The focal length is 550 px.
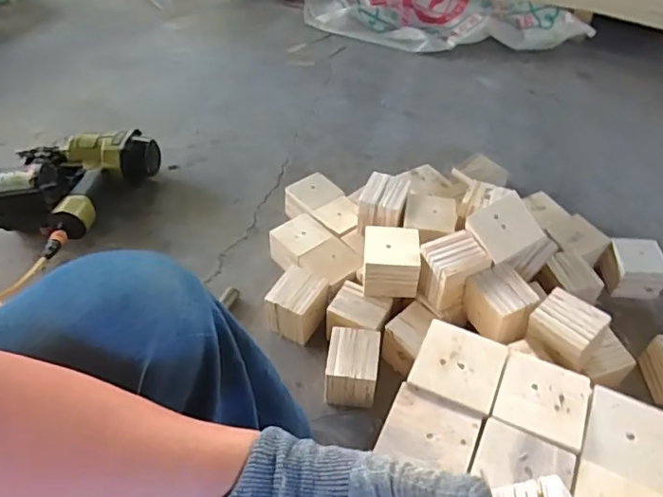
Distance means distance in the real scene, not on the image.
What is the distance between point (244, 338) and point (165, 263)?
0.134m

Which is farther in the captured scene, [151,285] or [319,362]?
[319,362]

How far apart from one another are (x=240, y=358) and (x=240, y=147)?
935mm

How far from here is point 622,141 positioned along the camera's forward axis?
1592 millimetres

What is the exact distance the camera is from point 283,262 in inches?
42.04

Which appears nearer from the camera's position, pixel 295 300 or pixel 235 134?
pixel 295 300

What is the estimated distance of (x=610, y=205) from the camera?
3.989 feet

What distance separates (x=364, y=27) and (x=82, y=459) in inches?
74.82

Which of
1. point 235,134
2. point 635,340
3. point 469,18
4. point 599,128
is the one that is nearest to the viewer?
point 635,340

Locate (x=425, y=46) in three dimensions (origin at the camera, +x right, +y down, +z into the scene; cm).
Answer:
(33.0, -70.7, 189.9)

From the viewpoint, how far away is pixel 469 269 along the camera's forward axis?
34.55 inches

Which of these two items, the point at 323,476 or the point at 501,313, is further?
the point at 501,313

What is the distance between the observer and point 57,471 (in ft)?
0.999

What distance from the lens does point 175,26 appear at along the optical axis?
2039 millimetres

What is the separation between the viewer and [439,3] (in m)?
2.169

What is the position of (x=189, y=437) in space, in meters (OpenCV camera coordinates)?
(-0.085, 0.113, 0.331)

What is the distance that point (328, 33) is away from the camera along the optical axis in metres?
1.984

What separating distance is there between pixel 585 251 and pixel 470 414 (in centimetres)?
65.5

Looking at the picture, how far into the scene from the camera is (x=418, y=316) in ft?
2.952

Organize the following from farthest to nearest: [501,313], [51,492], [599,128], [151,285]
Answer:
[599,128], [501,313], [151,285], [51,492]

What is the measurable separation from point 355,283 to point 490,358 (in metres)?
0.377

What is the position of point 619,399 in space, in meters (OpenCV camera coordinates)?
(0.311, 0.163, 0.574)

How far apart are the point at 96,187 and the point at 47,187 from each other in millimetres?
89
